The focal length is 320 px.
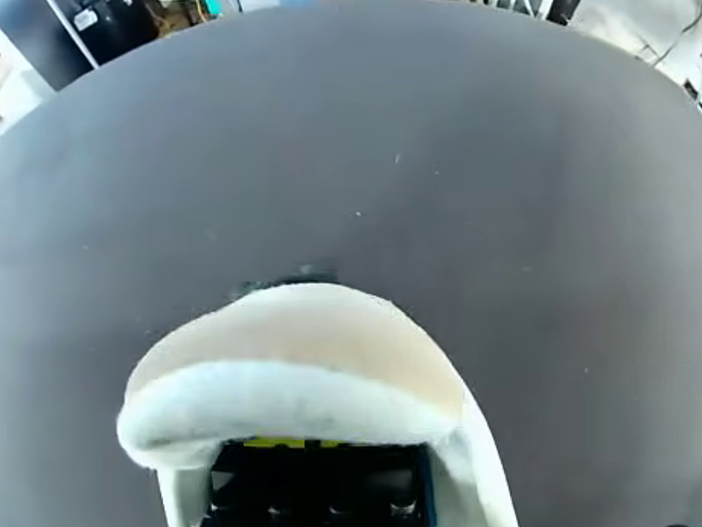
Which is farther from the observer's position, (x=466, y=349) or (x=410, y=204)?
(x=410, y=204)

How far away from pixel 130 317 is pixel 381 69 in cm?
23.4

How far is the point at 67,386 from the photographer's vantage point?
0.130 metres

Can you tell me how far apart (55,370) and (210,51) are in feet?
0.929

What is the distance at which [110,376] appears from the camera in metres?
0.134

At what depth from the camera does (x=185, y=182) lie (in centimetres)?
17.4

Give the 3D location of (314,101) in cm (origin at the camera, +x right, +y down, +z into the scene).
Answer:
(-2.1, -10.8, 19.4)

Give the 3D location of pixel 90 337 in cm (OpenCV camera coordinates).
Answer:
(-15.3, 4.1, 14.1)

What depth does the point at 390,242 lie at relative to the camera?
16.1 centimetres

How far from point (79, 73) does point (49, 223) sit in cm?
179.6

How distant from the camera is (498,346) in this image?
0.144 metres

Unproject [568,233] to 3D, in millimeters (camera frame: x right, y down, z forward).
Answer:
(135, -21, 165)

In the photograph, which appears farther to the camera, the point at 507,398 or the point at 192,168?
the point at 192,168

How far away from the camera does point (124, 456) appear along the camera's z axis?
120mm

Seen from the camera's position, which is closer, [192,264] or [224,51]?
[192,264]

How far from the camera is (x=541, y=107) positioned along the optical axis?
0.659 ft

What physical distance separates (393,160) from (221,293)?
0.118m

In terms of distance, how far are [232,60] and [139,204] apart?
14.4cm

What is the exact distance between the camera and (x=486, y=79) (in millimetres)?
207

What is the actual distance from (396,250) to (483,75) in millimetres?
174

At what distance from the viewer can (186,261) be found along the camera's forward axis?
0.157 m
